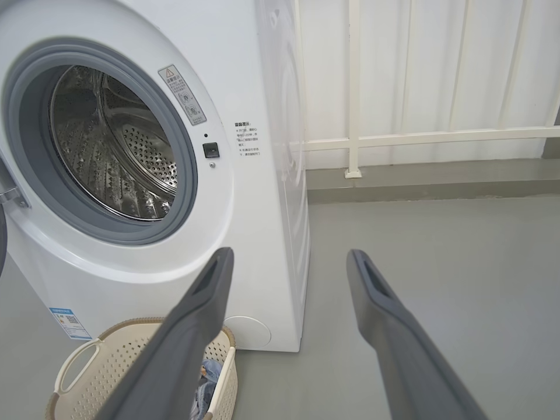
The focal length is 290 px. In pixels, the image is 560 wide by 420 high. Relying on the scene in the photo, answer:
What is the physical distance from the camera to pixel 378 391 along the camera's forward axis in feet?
1.624

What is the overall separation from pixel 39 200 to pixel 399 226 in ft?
3.214

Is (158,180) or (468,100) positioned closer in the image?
(158,180)

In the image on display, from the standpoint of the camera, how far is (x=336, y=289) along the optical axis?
75.6cm

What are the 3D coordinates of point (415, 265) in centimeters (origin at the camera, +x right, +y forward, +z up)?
(38.1, 80.8, -15.7)

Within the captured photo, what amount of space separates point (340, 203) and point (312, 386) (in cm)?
77.0

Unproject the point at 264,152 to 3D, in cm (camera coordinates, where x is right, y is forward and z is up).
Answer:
(-2.0, 37.7, 7.5)

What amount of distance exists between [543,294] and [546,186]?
0.584 metres

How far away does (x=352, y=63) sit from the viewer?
0.996 metres

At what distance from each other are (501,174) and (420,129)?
0.352 metres

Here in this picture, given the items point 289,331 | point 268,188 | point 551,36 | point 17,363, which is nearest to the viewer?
point 268,188

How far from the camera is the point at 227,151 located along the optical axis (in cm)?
40.3

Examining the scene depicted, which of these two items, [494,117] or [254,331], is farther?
[494,117]

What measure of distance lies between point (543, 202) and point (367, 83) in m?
0.775

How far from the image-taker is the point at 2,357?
2.197ft

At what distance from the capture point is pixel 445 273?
759mm

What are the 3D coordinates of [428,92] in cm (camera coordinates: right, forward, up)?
(54.8, 104.8, 43.3)

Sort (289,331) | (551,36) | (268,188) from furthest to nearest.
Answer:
(551,36) → (289,331) → (268,188)

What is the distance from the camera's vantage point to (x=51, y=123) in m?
0.494

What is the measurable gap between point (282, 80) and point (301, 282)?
0.415 metres

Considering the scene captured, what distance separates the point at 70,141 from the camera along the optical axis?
574 millimetres

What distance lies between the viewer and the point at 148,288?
0.542 metres
